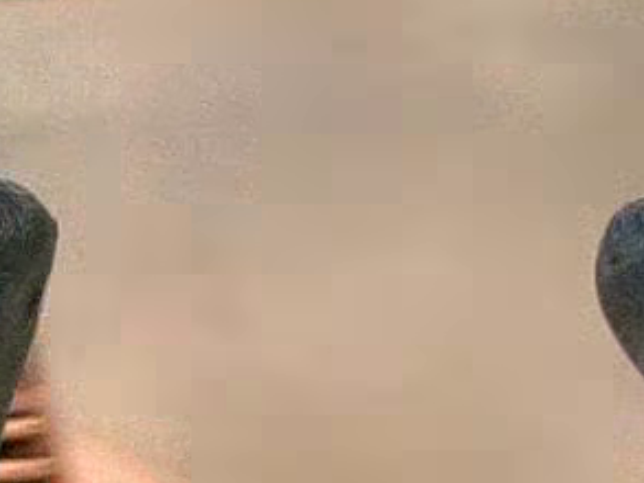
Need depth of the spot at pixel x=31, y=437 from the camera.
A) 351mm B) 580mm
B)
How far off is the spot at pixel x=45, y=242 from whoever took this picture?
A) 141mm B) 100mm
B)
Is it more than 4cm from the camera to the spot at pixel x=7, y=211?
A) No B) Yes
B)
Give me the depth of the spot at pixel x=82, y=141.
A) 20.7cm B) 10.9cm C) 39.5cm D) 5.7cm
C)
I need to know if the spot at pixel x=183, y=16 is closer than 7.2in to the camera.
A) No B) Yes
A)
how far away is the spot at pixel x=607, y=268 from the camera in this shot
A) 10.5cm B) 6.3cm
A)
